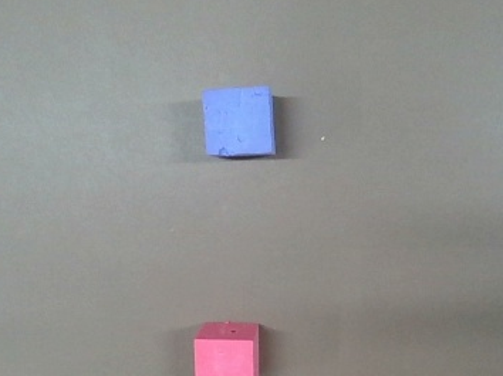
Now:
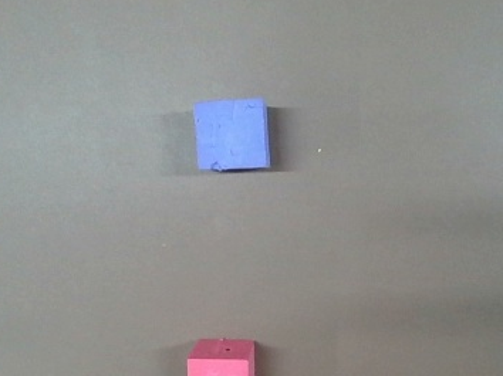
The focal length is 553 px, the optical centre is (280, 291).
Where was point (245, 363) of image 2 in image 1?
[250, 344]
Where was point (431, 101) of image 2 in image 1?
[431, 91]
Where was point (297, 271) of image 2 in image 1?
[301, 256]
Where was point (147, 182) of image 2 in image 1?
[156, 168]
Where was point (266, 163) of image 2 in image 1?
[271, 150]
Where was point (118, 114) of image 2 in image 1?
[129, 102]
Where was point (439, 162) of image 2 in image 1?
[439, 150]
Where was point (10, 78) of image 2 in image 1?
[25, 68]
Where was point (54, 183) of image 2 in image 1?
[66, 170]
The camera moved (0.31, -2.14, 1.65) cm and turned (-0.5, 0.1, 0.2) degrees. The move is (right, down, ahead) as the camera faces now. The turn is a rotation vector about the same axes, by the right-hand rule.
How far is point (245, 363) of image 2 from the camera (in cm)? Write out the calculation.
In image 1: (250, 344)
Lens distortion: small
With the camera's turn undone = (250, 344) rotated by (0.5, -0.1, -0.2) degrees = (249, 339)
Shift in y = 339 - 363 = -24 px
Pixels from centre = 339 - 291 = 48 px
Depth = (focal length * move down - pixels from centre * move ahead) / shift = (553 * (-2.14) - 48 * 1.65) / (-24) = (-1183.42 - 79.2) / (-24) = -1262.62 / (-24) = 52.6 cm
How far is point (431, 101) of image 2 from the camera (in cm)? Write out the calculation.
In image 1: (431, 91)
Lens distortion: small
With the camera's turn undone = (431, 91) rotated by (0.5, -0.1, -0.2) degrees = (430, 85)
Shift in y = 85 - 101 = -16 px
Pixels from centre = 85 - 291 = -206 px
Depth = (focal length * move down - pixels from centre * move ahead) / shift = (553 * (-2.14) - (-206) * 1.65) / (-16) = (-1183.42 - (-339.9)) / (-16) = -843.52 / (-16) = 52.7 cm
